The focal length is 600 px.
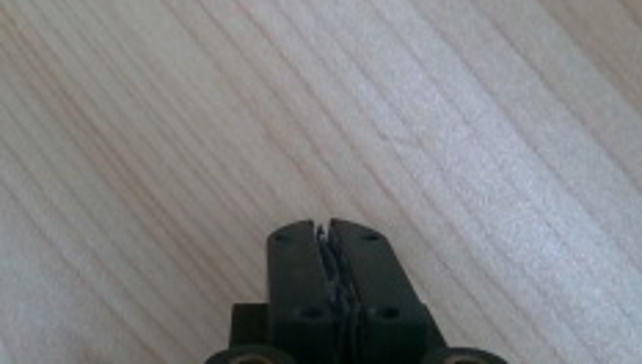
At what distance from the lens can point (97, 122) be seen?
0.392 ft

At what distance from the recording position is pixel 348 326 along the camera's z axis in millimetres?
80

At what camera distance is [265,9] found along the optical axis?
0.12 meters

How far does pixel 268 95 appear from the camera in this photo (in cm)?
11.8

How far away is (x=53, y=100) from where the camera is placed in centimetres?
12.0

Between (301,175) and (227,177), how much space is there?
0.048 feet

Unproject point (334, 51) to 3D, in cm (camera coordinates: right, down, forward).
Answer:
(0.2, -2.5, 11.9)

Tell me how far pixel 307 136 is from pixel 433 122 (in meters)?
0.02

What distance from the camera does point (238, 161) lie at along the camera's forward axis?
4.60 inches

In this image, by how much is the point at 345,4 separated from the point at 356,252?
0.06 meters

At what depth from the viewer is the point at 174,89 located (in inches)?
4.70

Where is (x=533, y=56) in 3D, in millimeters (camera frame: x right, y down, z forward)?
(39, -23, 117)

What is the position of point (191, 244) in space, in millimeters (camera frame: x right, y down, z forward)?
(-25, 12, 115)

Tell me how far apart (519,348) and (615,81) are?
52mm

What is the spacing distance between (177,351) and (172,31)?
0.208ft

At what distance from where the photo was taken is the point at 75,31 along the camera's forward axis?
122mm

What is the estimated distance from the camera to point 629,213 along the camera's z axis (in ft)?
0.37

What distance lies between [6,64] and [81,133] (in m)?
0.02
